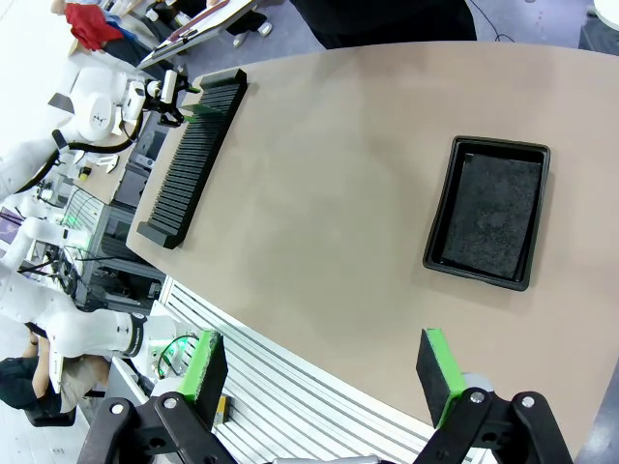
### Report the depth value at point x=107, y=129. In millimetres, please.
~681 millimetres.

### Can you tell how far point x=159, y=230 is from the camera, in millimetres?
~809 millimetres.

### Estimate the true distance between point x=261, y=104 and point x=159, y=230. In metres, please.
~0.394 metres.

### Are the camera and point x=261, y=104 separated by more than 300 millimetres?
Yes.

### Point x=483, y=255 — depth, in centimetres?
~40.5 centimetres.

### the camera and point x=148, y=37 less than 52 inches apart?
No.

